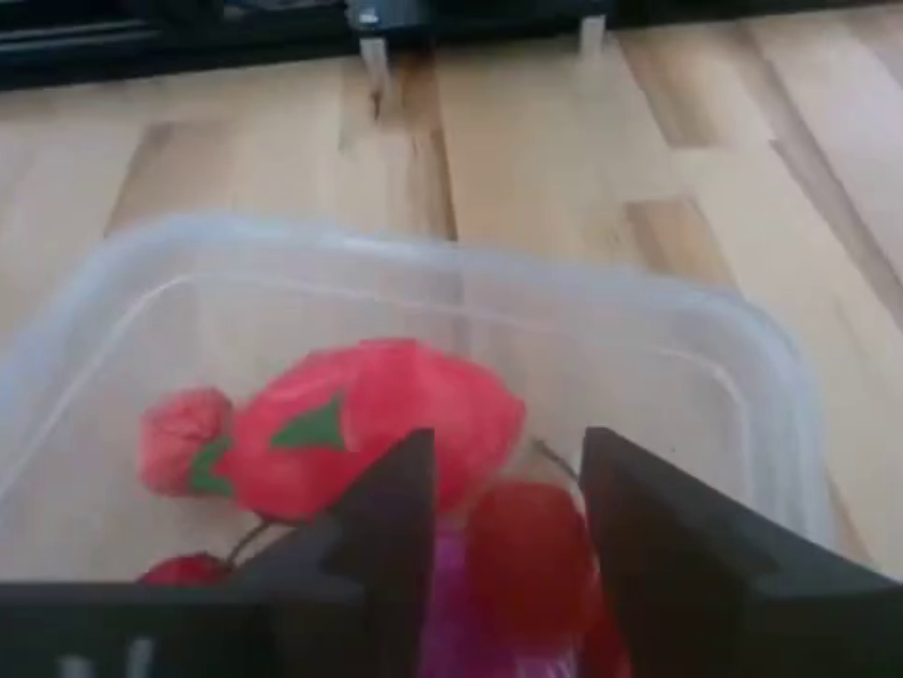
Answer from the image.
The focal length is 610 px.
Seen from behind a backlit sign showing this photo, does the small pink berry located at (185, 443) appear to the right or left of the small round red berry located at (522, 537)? right
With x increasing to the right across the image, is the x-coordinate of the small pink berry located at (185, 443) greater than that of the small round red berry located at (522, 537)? no
